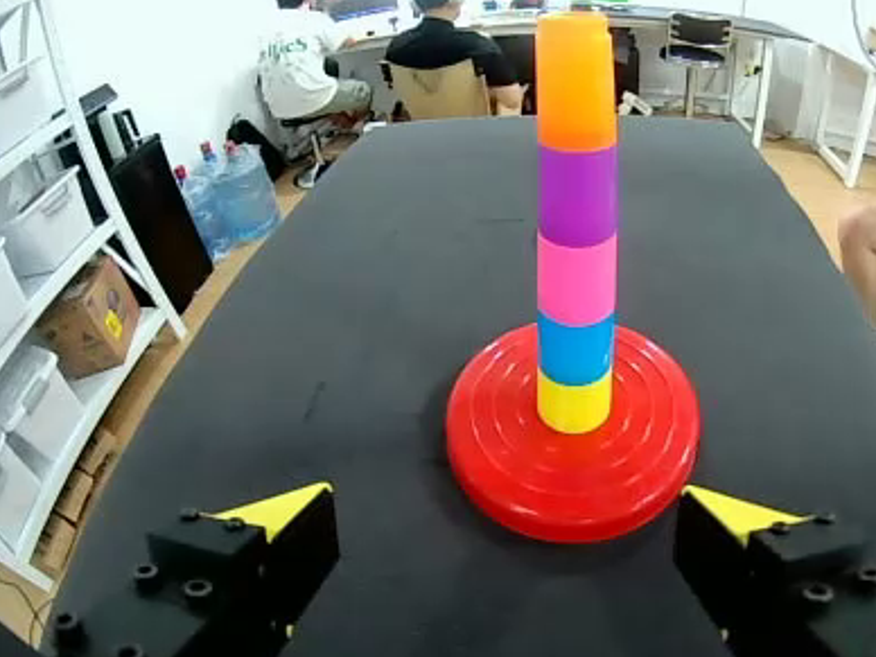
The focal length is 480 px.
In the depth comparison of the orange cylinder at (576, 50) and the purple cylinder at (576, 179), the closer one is the orange cylinder.
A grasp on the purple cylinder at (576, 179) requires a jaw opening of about 32 mm.
